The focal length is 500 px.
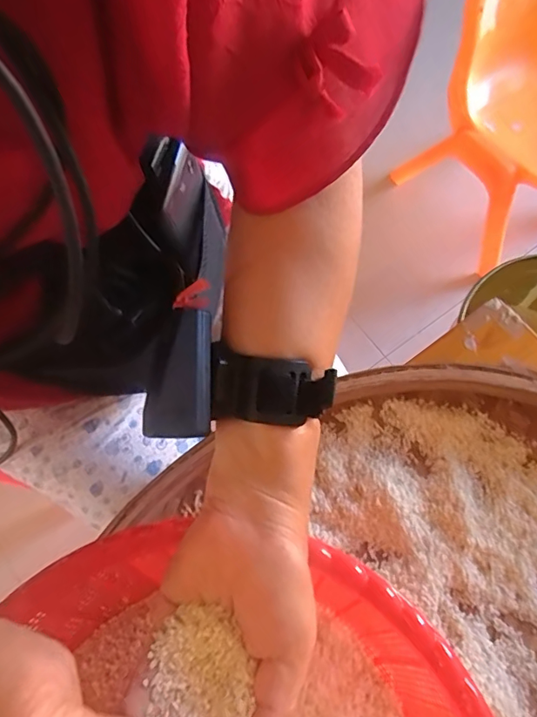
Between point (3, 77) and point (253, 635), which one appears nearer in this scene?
point (3, 77)

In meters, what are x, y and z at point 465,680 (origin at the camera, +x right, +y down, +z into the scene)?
(0.110, 0.180, 0.271)

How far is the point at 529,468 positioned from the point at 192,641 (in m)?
0.316

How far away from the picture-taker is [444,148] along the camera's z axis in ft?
3.352

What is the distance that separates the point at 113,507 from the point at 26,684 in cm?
22.0

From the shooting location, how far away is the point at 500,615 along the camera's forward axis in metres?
0.385

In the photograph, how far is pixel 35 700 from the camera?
0.745 ft

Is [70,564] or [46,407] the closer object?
[70,564]

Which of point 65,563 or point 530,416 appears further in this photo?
point 530,416

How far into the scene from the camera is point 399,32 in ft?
0.781

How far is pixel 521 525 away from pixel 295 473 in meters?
0.249

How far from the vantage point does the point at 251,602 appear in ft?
0.845

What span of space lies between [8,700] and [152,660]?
0.213ft

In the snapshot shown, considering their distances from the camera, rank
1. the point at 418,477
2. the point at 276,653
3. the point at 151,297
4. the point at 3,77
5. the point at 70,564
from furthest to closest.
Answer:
the point at 418,477, the point at 151,297, the point at 70,564, the point at 276,653, the point at 3,77

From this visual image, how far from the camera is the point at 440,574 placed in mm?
393

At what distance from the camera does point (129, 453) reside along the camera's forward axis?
0.451 meters

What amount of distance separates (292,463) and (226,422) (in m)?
0.044

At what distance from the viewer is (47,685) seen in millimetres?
234

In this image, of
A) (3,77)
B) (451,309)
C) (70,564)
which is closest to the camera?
(3,77)

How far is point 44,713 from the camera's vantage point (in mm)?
225

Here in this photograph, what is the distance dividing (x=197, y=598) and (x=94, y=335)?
0.200 m

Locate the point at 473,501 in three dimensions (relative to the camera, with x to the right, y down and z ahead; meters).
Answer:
(0.175, 0.122, 0.415)

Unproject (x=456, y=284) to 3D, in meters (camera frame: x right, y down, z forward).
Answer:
(0.442, -0.173, 1.152)
